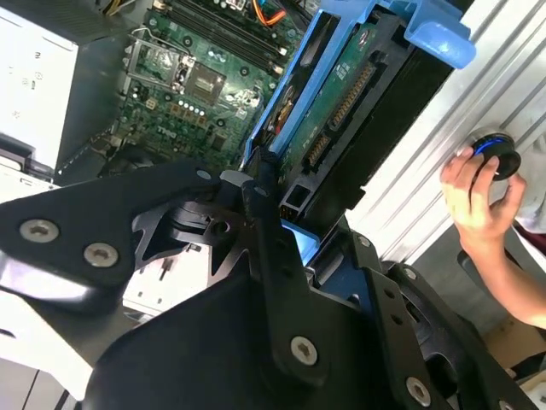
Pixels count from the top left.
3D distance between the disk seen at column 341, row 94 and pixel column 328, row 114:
8 millimetres
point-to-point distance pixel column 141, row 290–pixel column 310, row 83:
632 millimetres
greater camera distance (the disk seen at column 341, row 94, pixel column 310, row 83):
pixel column 310, row 83
